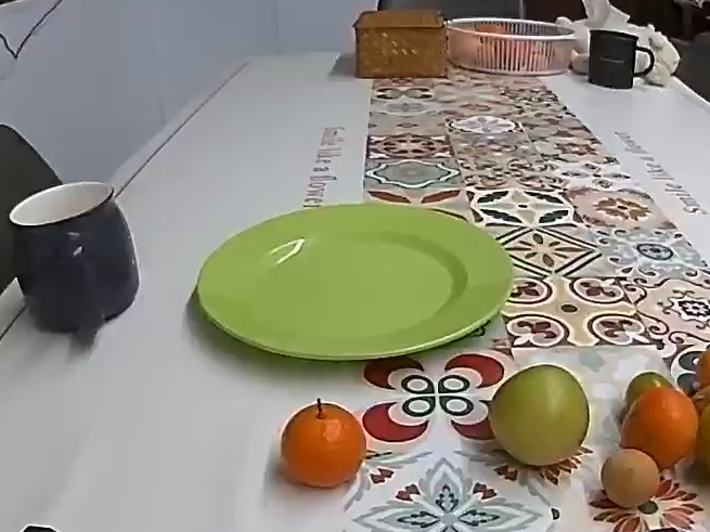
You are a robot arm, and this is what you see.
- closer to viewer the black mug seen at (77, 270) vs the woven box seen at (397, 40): The black mug
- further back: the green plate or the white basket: The white basket
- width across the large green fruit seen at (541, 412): 4.9 centimeters
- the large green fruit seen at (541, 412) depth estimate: 30.1 centimeters
